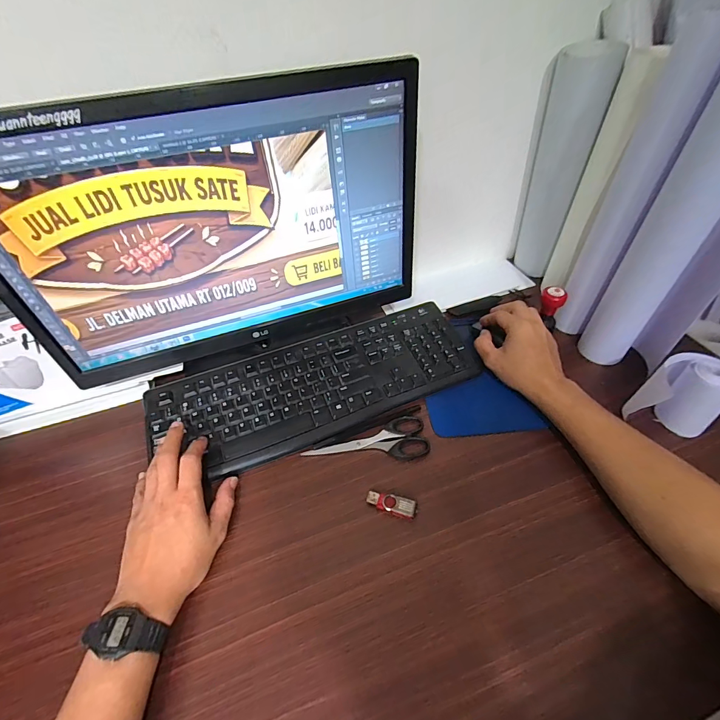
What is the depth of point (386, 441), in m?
0.45
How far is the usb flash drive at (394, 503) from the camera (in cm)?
40.1
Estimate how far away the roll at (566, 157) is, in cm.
57.0
